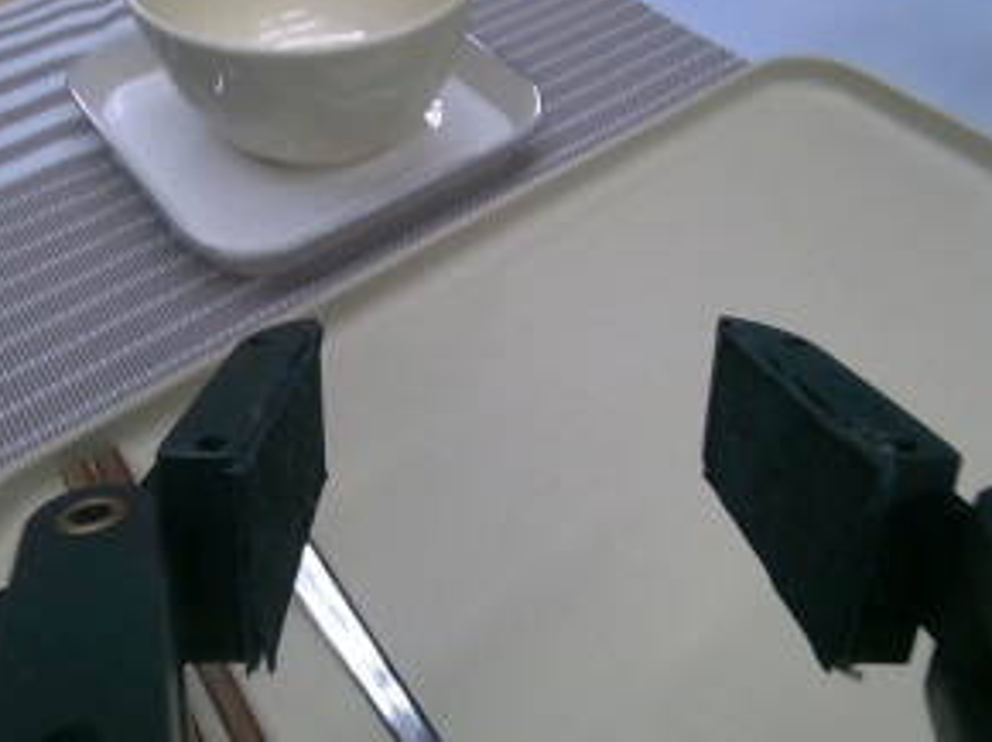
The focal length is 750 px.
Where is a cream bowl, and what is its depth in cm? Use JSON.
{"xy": [299, 15], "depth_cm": 30.4}
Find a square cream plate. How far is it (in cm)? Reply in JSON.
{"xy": [258, 213], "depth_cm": 26.7}
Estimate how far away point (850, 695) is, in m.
0.17
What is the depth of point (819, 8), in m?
0.38
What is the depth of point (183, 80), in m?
0.24
